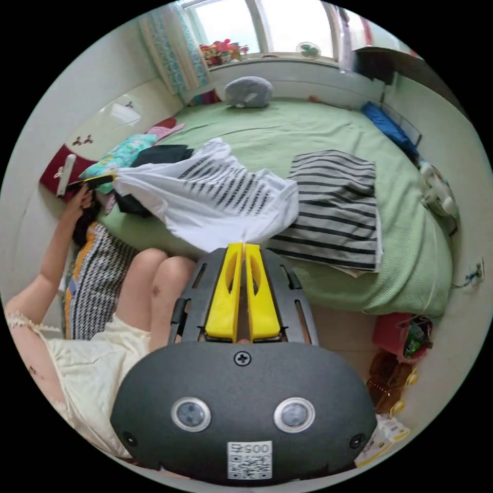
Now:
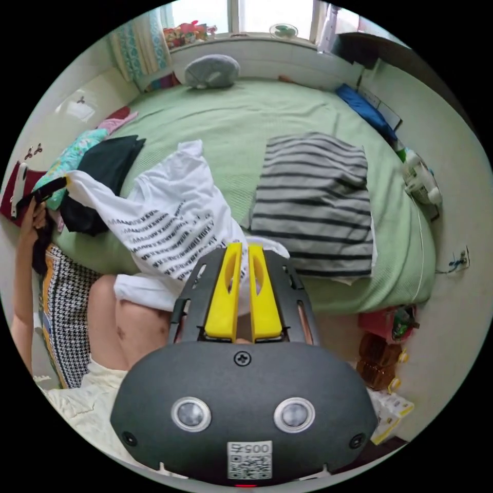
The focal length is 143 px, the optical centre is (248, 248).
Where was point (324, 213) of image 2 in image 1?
[331, 212]
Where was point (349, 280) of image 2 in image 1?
[354, 272]
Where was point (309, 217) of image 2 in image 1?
[318, 214]
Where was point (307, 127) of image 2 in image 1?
[329, 146]
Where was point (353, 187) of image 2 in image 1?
[360, 194]
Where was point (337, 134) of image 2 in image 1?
[357, 151]
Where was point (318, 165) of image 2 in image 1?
[330, 176]
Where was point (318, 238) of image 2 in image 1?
[325, 231]
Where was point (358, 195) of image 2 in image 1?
[365, 200]
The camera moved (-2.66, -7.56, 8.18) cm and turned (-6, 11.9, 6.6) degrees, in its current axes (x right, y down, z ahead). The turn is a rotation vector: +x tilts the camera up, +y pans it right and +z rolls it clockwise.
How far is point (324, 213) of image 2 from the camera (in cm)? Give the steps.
Same point in image 1: (331, 212)
Lens distortion: too large to triangulate
Depth ~ 26.5 cm
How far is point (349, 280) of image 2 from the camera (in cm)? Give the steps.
Same point in image 1: (354, 272)
Lens distortion: too large to triangulate
Depth ~ 28.1 cm
